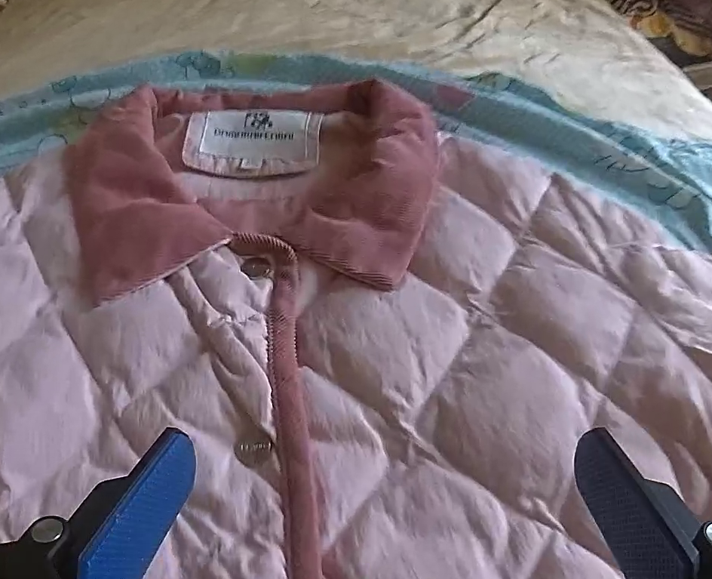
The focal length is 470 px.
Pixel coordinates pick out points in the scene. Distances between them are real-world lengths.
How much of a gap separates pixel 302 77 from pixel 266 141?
0.115m

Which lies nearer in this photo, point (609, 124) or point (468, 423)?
point (468, 423)

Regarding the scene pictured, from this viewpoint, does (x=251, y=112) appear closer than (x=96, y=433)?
No

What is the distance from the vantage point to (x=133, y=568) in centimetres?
7.1

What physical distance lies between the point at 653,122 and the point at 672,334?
0.396m

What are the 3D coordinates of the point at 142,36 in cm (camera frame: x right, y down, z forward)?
(-26.6, -31.1, 46.8)

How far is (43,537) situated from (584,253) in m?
0.273

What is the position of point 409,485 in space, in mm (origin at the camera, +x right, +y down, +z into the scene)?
(20, 75, 167)

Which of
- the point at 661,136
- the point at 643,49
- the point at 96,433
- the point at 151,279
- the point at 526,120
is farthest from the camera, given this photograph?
the point at 643,49

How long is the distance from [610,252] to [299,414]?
7.95 inches

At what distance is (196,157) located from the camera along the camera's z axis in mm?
275

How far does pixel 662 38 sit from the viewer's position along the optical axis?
1106 mm

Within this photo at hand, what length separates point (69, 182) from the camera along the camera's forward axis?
23.9 cm

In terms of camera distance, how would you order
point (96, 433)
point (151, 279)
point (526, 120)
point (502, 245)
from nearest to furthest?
1. point (96, 433)
2. point (151, 279)
3. point (502, 245)
4. point (526, 120)

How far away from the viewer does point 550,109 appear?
0.380 meters

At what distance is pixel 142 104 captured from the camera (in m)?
0.276

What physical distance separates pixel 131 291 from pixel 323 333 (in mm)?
97

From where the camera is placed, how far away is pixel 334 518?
0.156 m

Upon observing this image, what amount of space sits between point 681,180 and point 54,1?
3.391ft

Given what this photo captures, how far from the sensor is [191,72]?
36.6 centimetres

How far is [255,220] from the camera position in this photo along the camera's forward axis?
245 millimetres

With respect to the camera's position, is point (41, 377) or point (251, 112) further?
point (251, 112)

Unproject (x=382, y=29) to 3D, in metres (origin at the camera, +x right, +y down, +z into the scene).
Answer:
(0.028, -0.323, 0.512)
